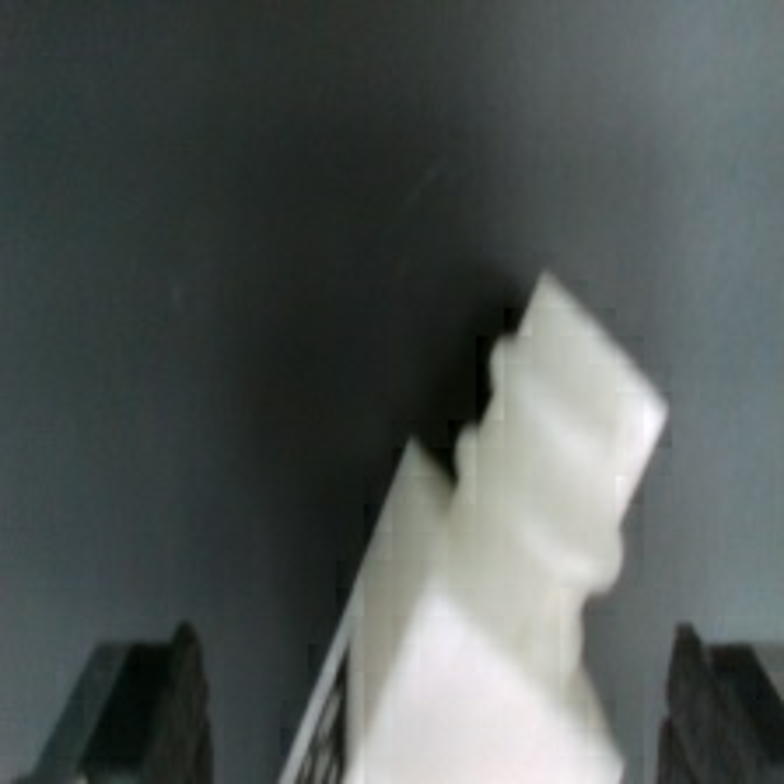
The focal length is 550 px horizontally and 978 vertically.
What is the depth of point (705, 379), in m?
0.098
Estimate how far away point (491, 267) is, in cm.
9.2
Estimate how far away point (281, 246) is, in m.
0.090
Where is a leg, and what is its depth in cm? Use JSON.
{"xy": [491, 561], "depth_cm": 7.2}
